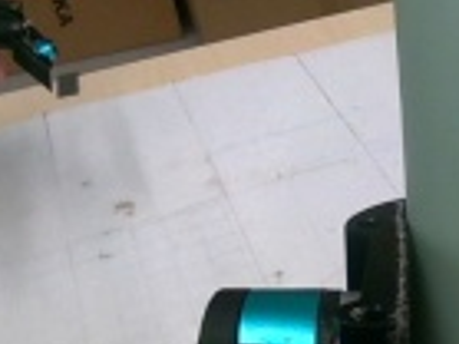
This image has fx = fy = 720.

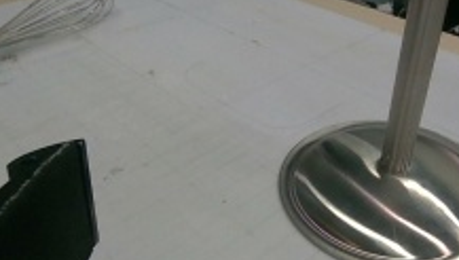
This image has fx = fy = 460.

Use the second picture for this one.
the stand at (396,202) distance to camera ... 27.0 cm
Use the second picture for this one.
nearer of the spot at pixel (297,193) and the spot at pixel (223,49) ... the spot at pixel (297,193)
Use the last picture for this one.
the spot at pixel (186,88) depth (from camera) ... 42.1 cm
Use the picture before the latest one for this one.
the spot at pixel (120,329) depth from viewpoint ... 51.6 cm
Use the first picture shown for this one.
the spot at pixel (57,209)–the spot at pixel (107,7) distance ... 167.6 cm
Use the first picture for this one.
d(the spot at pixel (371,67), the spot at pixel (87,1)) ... 160.5 cm
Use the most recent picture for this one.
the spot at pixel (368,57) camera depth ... 45.0 cm
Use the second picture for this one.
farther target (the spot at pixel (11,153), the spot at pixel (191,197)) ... the spot at pixel (11,153)
